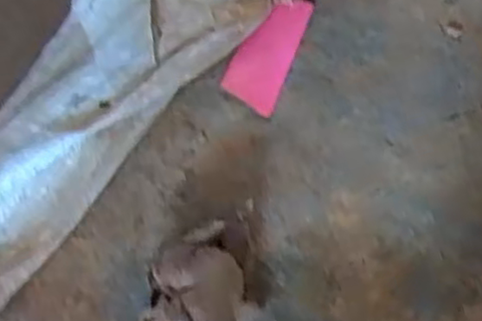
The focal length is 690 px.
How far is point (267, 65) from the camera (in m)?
0.567
